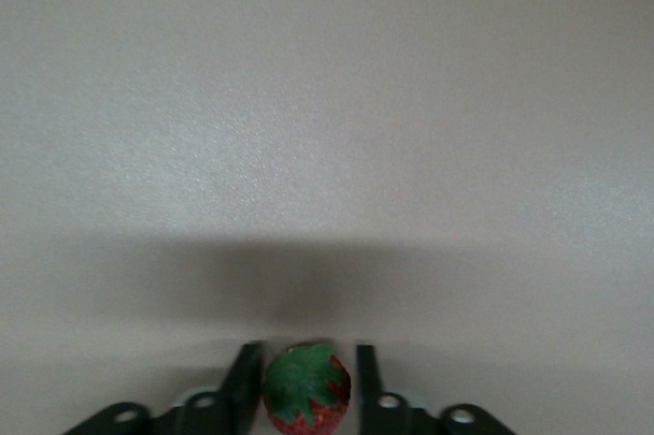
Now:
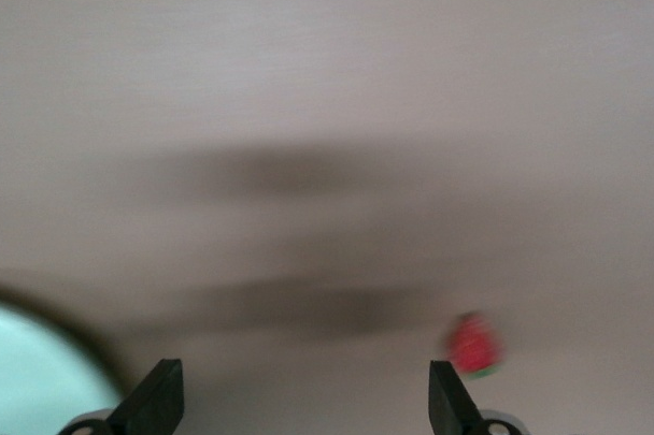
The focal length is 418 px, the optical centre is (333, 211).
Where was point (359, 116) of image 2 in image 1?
[80, 342]
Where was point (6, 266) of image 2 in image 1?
out of view
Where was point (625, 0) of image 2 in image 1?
[485, 241]
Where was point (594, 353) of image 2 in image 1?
out of view
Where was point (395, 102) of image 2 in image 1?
[139, 330]
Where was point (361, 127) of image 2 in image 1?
[81, 358]
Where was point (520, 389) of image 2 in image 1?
out of view
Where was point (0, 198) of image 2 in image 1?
out of view
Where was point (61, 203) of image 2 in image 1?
out of view
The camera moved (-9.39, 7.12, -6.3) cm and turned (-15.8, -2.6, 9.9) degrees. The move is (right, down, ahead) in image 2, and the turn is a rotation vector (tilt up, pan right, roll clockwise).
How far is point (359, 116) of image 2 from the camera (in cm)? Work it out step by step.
Same point in image 1: (80, 342)
Lens distortion: small
Without the rotation = (80, 342) rotated by (15.8, 2.6, -9.9) degrees = (133, 258)
Shift in x = 133 - 359 = -226 px
Pixels from centre = 133 - 333 = -200 px
Depth = (focal length * move right - pixels from centre * move ahead) / shift = (418 * (-9.39) - (-200) * (-6.3)) / (-226) = (-3925.02 - 1260) / (-226) = -5185.02 / (-226) = 22.9 cm
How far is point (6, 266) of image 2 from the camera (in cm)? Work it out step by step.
Same point in image 1: out of view, so can't triangulate
Estimated depth ≈ 22.3 cm
